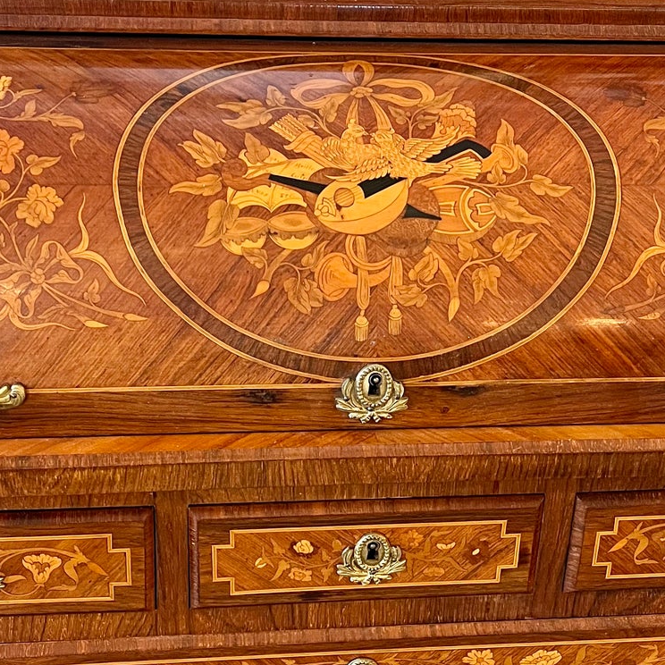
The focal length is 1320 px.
What's your best estimate of how long the oval marquetry medallion is?
Answer:
~39.4 centimetres.
Could you estimate how far the marquetry inlay panel at pixel (312, 231) is from the camera?
Answer:
~104.3 centimetres.
Give me the depth of the oval marquetry medallion.
Answer:
~105.2 centimetres.
